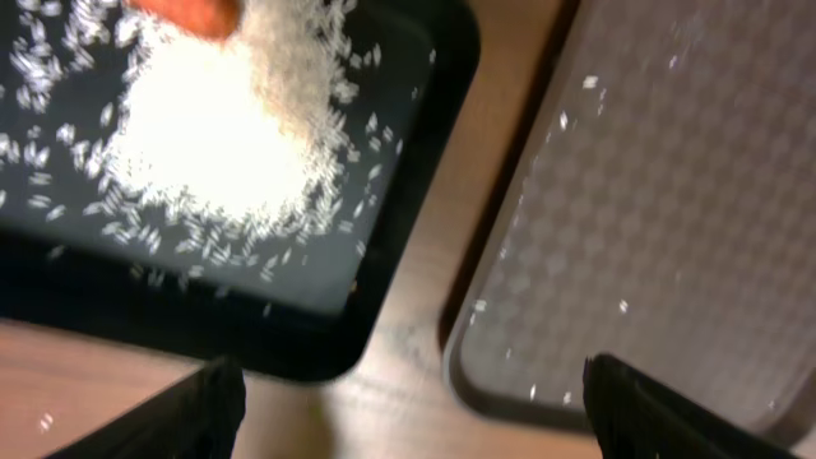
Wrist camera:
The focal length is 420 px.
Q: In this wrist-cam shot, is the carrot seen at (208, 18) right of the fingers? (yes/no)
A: No.
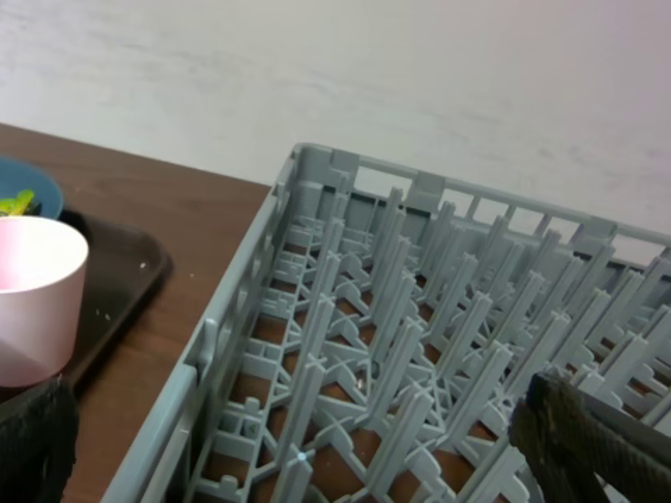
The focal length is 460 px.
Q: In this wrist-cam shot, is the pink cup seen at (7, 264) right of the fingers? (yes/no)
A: No.
